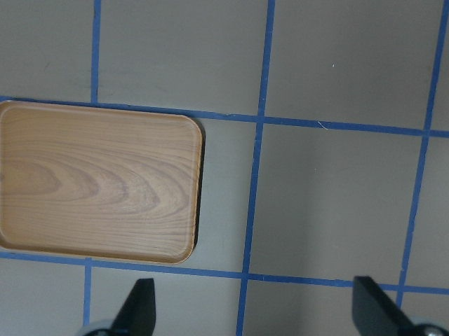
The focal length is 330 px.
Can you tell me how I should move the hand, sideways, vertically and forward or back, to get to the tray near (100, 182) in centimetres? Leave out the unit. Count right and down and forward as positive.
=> (-20.3, -0.1, 32.7)
